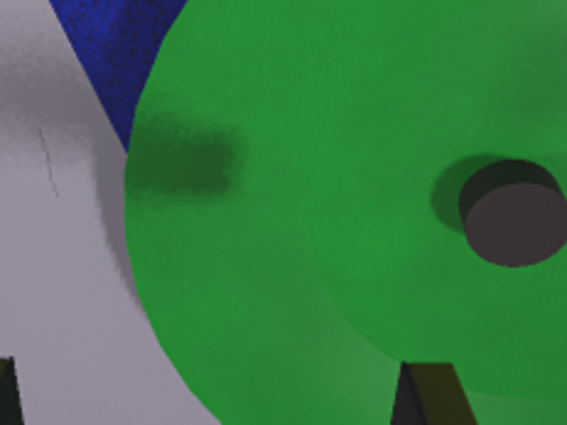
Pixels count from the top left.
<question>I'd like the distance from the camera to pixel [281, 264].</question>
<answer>20.6 centimetres.</answer>
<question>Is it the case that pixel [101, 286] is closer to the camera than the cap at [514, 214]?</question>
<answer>No.</answer>
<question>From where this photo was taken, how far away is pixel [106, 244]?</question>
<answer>21.7 centimetres.</answer>
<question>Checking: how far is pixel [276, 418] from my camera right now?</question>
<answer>22.5 centimetres.</answer>
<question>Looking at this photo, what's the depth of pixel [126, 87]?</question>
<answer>18.7 centimetres.</answer>
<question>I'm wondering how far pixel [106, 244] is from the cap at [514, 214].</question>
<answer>11.7 centimetres.</answer>
